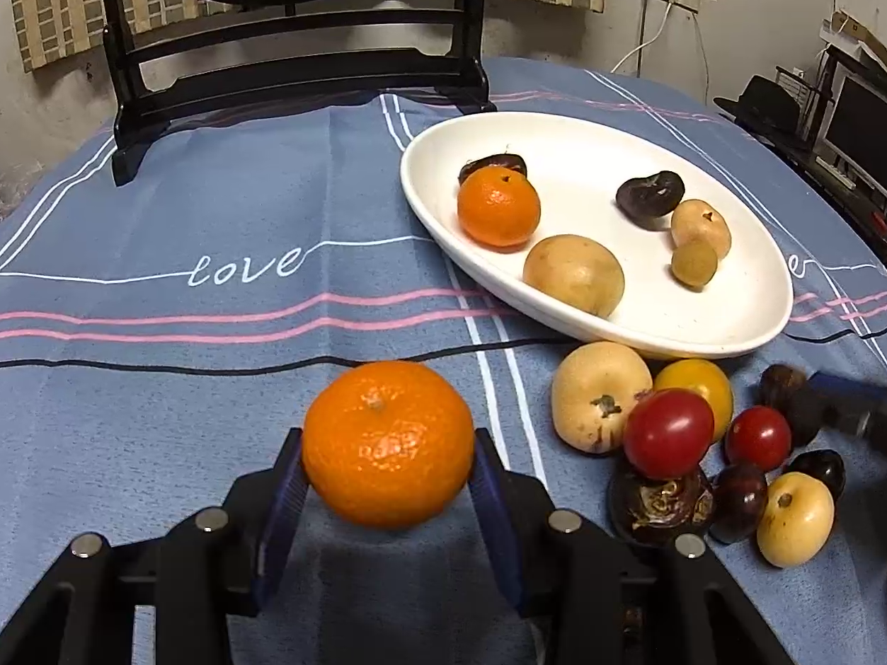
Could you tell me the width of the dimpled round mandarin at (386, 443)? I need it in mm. Just about 42 millimetres.
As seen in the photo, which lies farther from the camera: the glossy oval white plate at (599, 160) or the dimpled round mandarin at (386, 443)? The glossy oval white plate is further away.
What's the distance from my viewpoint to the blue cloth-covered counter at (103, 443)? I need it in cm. The camera is 14.0 centimetres from the blue cloth-covered counter at (103, 443).
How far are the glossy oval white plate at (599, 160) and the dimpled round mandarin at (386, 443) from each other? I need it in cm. The distance is about 30.2 centimetres.
